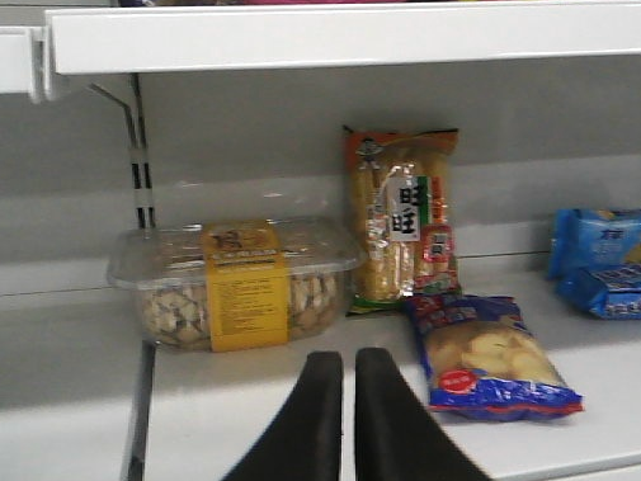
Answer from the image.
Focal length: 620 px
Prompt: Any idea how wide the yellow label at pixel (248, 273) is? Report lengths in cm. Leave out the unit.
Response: 7.2

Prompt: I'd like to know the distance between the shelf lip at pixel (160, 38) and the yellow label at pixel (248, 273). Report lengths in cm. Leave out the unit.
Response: 29.2

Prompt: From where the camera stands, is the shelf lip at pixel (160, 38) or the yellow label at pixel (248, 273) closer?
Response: shelf lip

